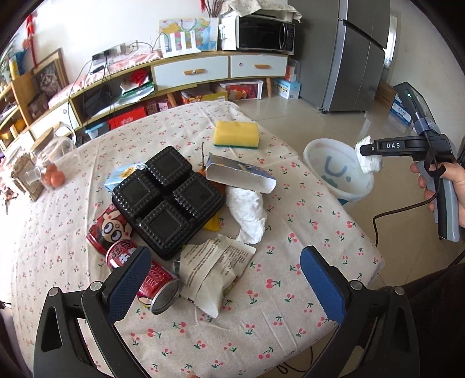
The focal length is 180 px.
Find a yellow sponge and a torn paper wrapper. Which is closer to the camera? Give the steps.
Yellow sponge: at (235, 133), depth ≈ 31.9 cm
Torn paper wrapper: at (209, 267), depth ≈ 18.3 cm
Comparison: 18.3 < 31.9
Closer: torn paper wrapper
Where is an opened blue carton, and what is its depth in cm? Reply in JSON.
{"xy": [241, 174], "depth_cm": 22.1}
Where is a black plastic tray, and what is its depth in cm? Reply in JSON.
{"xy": [168, 200], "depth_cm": 19.9}
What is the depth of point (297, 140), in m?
0.908
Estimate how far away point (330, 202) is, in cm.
26.1
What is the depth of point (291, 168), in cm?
30.9
